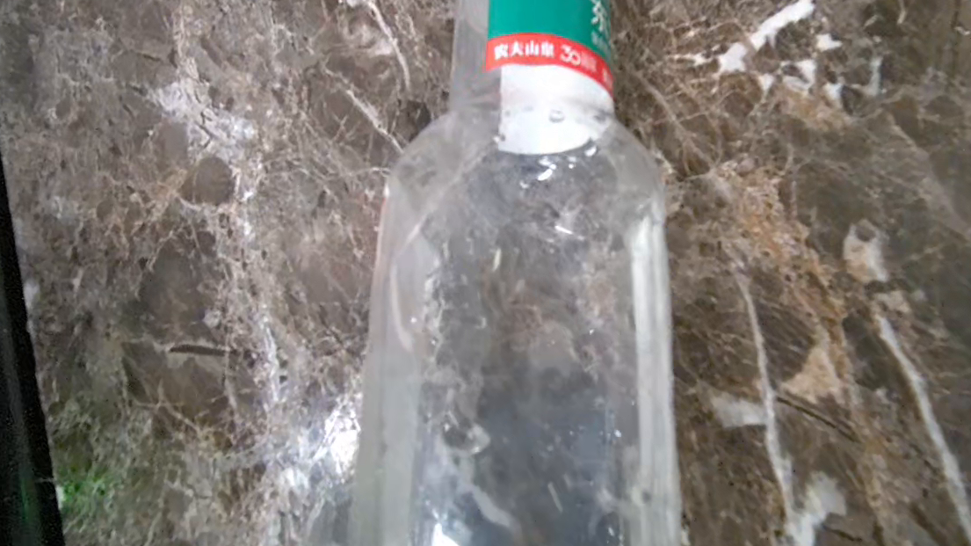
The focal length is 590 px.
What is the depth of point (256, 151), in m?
0.186
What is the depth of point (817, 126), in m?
0.177
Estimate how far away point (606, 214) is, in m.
0.118
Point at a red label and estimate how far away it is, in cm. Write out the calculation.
Position in the image: (518, 50)
Endpoints: (487, 46), (610, 70)
Apparent size = √((610 − 487)² + (70 − 46)²) = 125 px
Actual size ≈ 2.9 cm
Distance from the camera = focal length × actual size / apparent size = 590 × 2.9 / 125 = 13.7 cm
